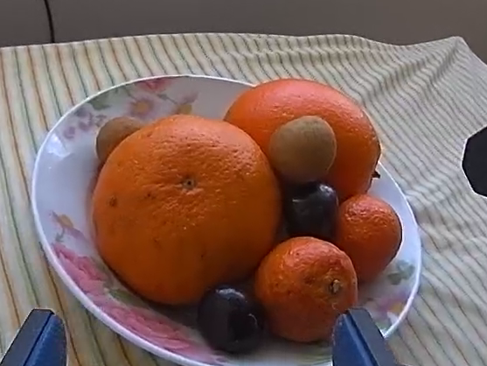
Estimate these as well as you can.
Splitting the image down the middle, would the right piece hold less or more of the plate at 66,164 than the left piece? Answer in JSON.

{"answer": "less"}

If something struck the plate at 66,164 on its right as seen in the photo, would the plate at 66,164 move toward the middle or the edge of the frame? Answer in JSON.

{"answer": "the edge"}

